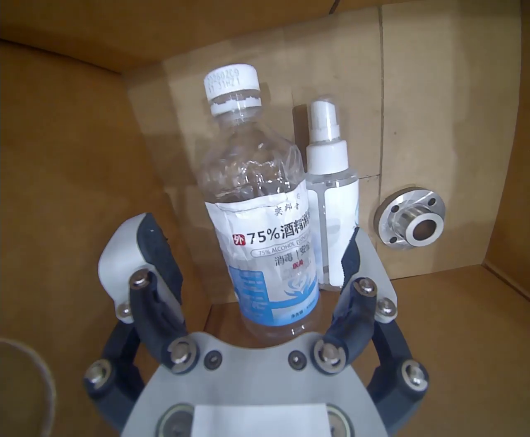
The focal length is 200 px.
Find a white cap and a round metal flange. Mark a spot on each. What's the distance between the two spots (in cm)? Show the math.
White cap: at (324, 128), depth ≈ 12.1 cm
Round metal flange: at (409, 220), depth ≈ 14.7 cm
Gap across the image ≈ 9.4 cm
Depth gap = 14.7 - 12.1 = 2.6 cm
Distance = √(gap across the image² + depth gap²) = √(9.4² + 2.6²) = 9.8 cm
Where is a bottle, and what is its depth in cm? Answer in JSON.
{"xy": [251, 176], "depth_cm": 10.5}
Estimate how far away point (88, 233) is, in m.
0.095
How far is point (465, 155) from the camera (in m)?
0.142
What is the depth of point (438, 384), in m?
0.114
